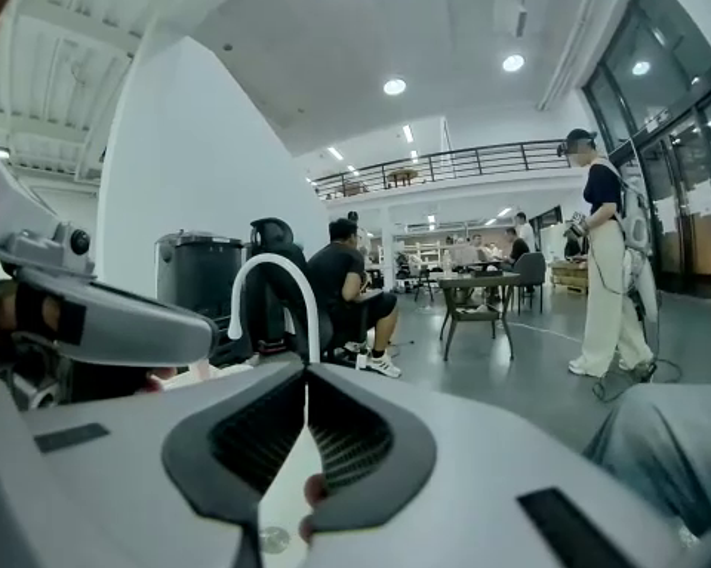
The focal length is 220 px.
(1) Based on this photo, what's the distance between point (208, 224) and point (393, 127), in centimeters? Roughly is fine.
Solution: Looks like 603 centimeters.
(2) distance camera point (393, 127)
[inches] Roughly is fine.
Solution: Roughly 215 inches.
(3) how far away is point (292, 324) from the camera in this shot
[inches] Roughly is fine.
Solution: Estimated at 48 inches.
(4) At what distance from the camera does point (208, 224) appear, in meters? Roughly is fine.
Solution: It's roughly 1.51 meters from the lens.
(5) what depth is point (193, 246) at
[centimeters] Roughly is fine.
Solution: 110 centimeters, roughly.
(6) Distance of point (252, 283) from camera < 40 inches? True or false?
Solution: false
